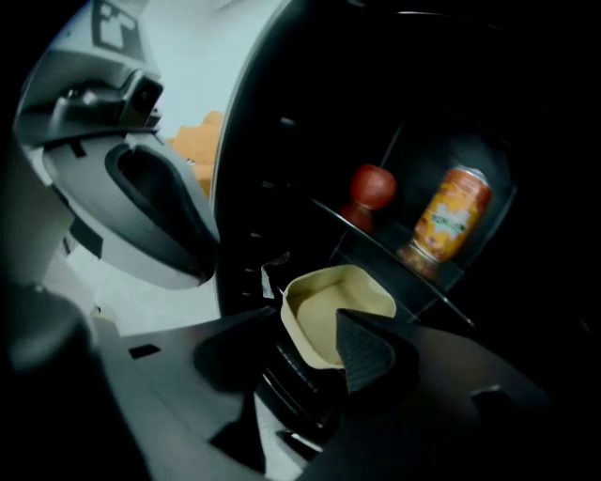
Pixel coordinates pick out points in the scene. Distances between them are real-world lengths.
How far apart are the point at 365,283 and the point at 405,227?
0.143 m

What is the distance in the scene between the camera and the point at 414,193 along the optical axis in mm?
236

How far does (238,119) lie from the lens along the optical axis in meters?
0.097

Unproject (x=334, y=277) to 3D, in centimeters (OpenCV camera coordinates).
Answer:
(5.5, 6.6, 23.5)

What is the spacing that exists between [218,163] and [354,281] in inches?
10.41

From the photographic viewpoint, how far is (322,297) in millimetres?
213

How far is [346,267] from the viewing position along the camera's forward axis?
239 millimetres

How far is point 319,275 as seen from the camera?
0.209 m

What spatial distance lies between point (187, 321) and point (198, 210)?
26.57 inches

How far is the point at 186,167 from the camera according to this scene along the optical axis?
0.277 feet

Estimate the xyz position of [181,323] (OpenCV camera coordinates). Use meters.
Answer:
(-0.512, 0.357, 0.436)

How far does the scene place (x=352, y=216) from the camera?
0.157m

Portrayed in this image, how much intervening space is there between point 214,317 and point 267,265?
517mm

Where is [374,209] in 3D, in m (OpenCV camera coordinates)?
(0.120, -0.051, 0.220)

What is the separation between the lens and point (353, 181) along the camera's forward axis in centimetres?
22.3

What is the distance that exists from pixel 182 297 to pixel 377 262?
2.650 ft

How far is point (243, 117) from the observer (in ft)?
0.322
